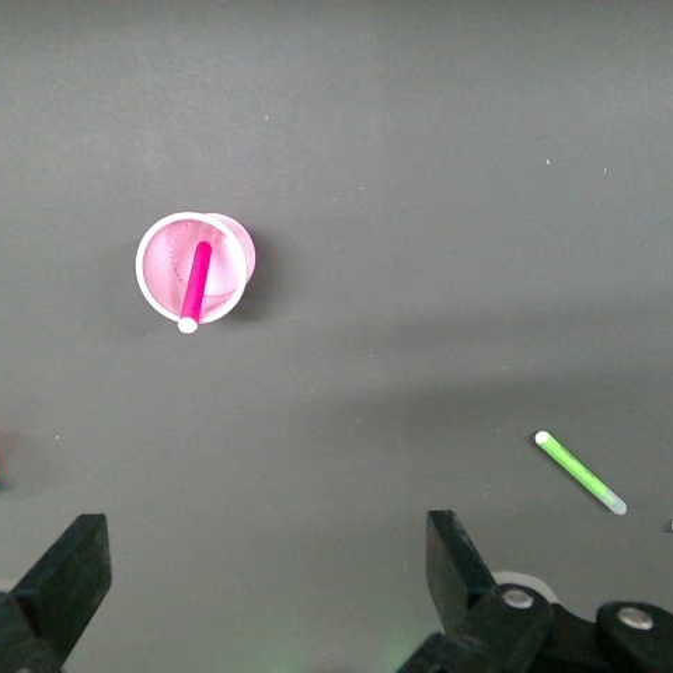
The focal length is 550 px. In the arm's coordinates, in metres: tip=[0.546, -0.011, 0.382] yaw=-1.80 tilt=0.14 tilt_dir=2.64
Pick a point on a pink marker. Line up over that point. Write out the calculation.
Pink marker: at (189, 318)
Going straight down, the gripper lands at: (308, 317)
Offset right in the image ~ -0.089 m
Offset up in the image ~ 0.022 m
Image right, in the arm's axes = (cos(yaw), sin(yaw)) = (cos(-1.80), sin(-1.80)) = (-0.227, -0.974)
Image up, in the arm's axes = (-sin(yaw), cos(yaw)) = (0.974, -0.227)
Move = offset right * image right + offset up * image up = -0.089 * (-0.227, -0.974) + 0.022 * (0.974, -0.227) = (0.042, 0.082) m
New position = tip + move = (0.546, -0.011) + (0.042, 0.082) = (0.588, 0.071) m
Distance to move = sqrt(0.042**2 + 0.082**2) = 0.092 m
Lined up already (within 0.02 m)? 0.092 >= 0.02, so no
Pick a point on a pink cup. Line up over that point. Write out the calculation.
Pink cup: at (167, 248)
Going straight down, the gripper lands at: (308, 317)
Offset right in the image ~ -0.124 m
Offset up in the image ~ 0.074 m
Image right, in the arm's axes = (cos(yaw), sin(yaw)) = (cos(-1.80), sin(-1.80)) = (-0.227, -0.974)
Image up, in the arm's axes = (-sin(yaw), cos(yaw)) = (0.974, -0.227)
Move = offset right * image right + offset up * image up = -0.124 * (-0.227, -0.974) + 0.074 * (0.974, -0.227) = (0.100, 0.104) m
New position = tip + move = (0.546, -0.011) + (0.100, 0.104) = (0.646, 0.093) m
Distance to move = sqrt(0.100**2 + 0.104**2) = 0.144 m
Lined up already (within 0.02 m)? 0.144 >= 0.02, so no
